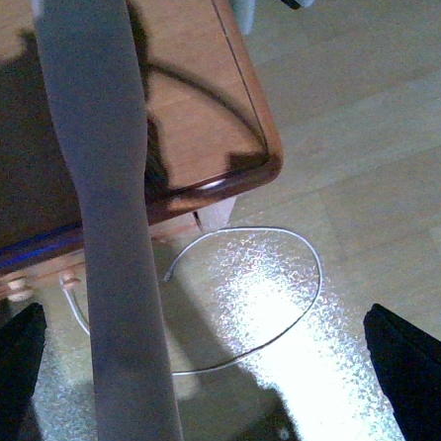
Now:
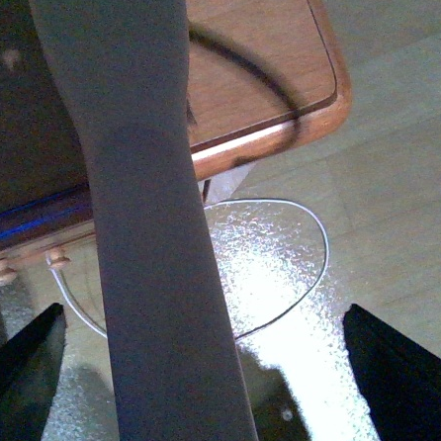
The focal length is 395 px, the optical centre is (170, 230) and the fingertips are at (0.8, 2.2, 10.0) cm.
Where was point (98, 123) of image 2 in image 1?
[87, 183]
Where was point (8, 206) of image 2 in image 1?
[29, 235]
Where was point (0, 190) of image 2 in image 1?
[24, 223]
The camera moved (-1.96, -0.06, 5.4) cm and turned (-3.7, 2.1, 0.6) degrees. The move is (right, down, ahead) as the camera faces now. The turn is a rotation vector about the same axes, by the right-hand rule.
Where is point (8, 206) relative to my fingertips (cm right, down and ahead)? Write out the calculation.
Same point in image 1: (29, 235)
Lens distortion: small
Without the rotation = (29, 235) rotated by (3.7, -2.1, -0.6) degrees = (12, 211)
Parallax in y = 211 − 206 = 5 px, too small to triangulate
Depth by eye ≈ 16.1 cm
Right of the camera = (x − centre x) × depth ÷ focal length = (8 − 170) × 16.1 ÷ 395 = -6.6 cm
Down from the camera = (y − centre y) × depth ÷ focal length = (206 − 230) × 16.1 ÷ 395 = -1.0 cm
From the fingertips = (right, down, depth) − fingertips = (-6.6, -1.0, 16.1) − (0.8, 2.2, 10.0) = (-7.4, -3.2, 6.1) cm
Would closing now pinch that exact spot? no
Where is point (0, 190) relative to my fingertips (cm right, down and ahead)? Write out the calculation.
Same point in image 1: (24, 223)
Lens distortion: small
Without the rotation = (24, 223) rotated by (3.7, -2.1, -0.6) degrees = (7, 199)
Parallax in y = 199 − 190 = 9 px, too small to triangulate
Depth by eye ≈ 16.2 cm
Right of the camera = (x − centre x) × depth ÷ focal length = (0 − 170) × 16.2 ÷ 395 = -7.0 cm
Down from the camera = (y − centre y) × depth ÷ focal length = (190 − 230) × 16.2 ÷ 395 = -1.6 cm
From the fingertips = (right, down, depth) − fingertips = (-7.0, -1.6, 16.2) − (0.8, 2.2, 10.0) = (-7.8, -3.8, 6.2) cm
Would closing now pinch that exact spot? no
